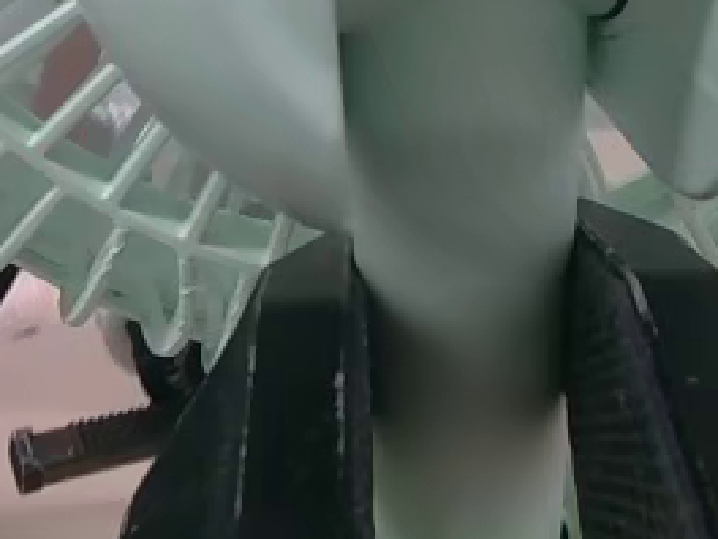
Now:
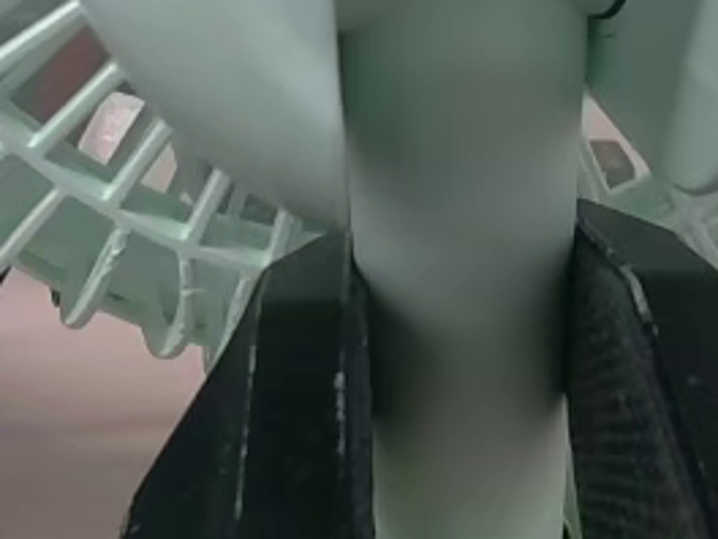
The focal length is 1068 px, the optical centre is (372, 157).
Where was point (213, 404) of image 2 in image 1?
on the gripper
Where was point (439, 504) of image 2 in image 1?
moved
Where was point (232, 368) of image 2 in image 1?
on the gripper
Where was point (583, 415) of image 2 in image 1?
on the gripper
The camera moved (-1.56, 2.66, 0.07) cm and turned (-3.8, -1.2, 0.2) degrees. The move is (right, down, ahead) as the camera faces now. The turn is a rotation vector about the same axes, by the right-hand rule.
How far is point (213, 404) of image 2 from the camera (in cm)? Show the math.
Same point in image 1: it moves with the camera, so can't triangulate
Estimated depth ~ 6.6 cm
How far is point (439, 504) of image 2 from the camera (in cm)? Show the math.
Same point in image 1: it moved, so can't triangulate
Estimated depth ~ 9.4 cm
